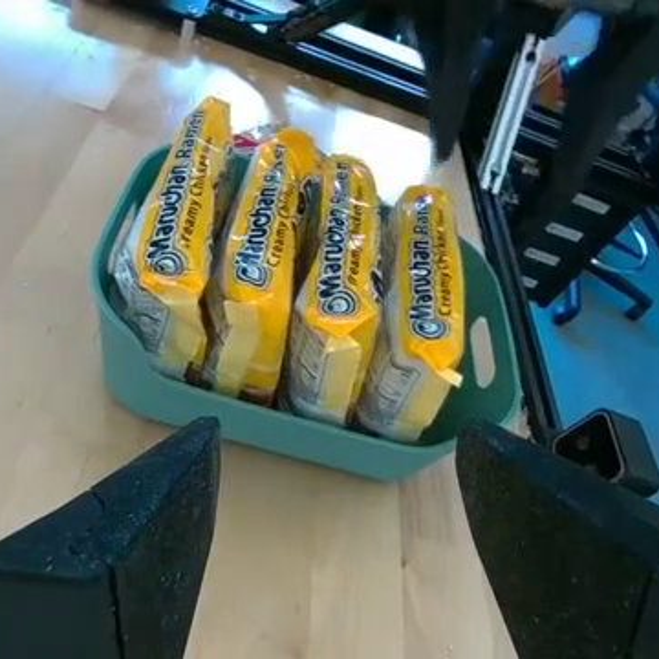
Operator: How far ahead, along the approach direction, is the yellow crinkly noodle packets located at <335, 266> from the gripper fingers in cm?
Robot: 15.0
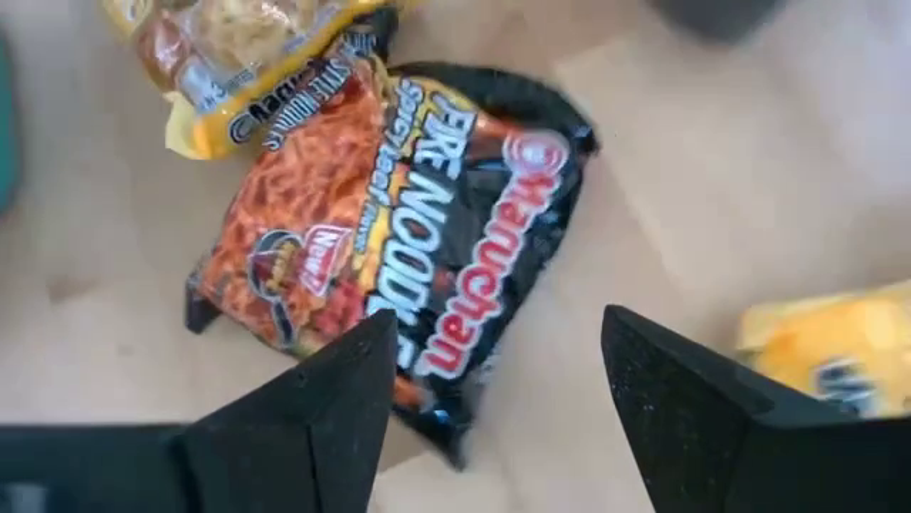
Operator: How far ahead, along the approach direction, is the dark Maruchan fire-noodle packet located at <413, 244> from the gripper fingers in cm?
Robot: 5.5
